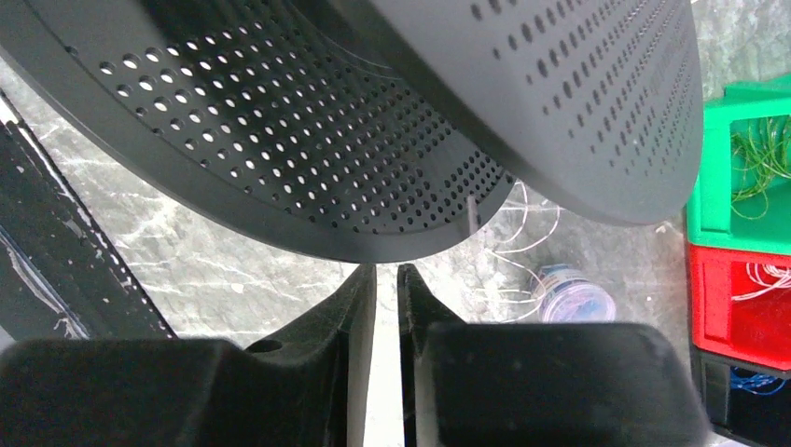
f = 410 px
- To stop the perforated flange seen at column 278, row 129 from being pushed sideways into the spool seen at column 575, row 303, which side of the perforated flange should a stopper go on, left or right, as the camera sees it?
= right
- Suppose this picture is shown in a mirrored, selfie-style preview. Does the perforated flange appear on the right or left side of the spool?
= right
